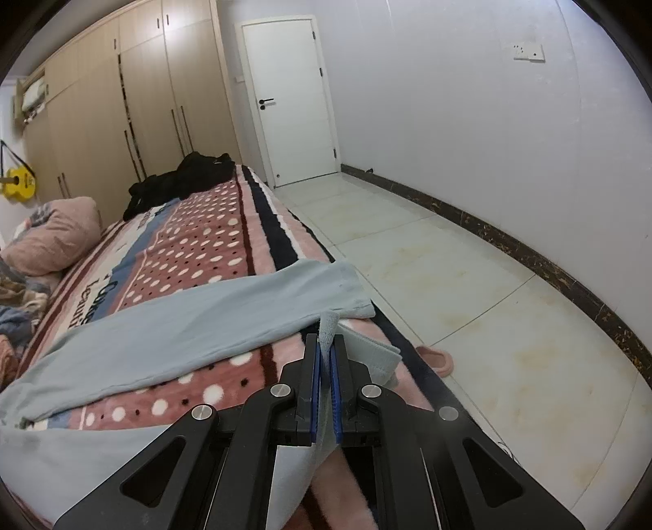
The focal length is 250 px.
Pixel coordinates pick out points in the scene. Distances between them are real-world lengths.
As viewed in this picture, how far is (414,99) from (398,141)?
16.02 inches

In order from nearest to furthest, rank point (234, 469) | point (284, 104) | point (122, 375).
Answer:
1. point (234, 469)
2. point (122, 375)
3. point (284, 104)

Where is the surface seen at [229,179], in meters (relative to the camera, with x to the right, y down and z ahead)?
(-0.365, -0.400, 0.918)

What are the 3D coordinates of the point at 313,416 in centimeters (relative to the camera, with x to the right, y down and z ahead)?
(-0.2, 4.5, 7.3)

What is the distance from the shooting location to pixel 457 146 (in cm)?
115.4

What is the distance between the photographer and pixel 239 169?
3.462 feet

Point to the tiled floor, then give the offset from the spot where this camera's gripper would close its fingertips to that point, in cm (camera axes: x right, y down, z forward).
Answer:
(468, 285), offset (64.6, -0.1, 82.9)

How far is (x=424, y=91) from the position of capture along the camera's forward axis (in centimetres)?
114.1

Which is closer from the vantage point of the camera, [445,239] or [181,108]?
[445,239]

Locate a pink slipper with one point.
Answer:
[435,361]

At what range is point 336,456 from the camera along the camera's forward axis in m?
0.129

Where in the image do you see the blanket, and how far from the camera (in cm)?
[190, 244], 46.3 cm

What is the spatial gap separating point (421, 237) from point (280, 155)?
187.2cm

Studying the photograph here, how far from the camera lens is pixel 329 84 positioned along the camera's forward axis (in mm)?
2133

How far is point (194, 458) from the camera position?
49 mm

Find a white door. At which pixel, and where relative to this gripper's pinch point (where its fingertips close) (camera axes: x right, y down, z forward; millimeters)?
[293,101], offset (-281, -1903, 2044)

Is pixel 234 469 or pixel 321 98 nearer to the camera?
pixel 234 469

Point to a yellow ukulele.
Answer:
[19,183]

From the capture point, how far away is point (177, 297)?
29.8cm

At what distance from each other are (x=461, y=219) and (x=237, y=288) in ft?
4.911

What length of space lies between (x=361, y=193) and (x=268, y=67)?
1700 millimetres

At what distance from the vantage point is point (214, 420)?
0.066 metres
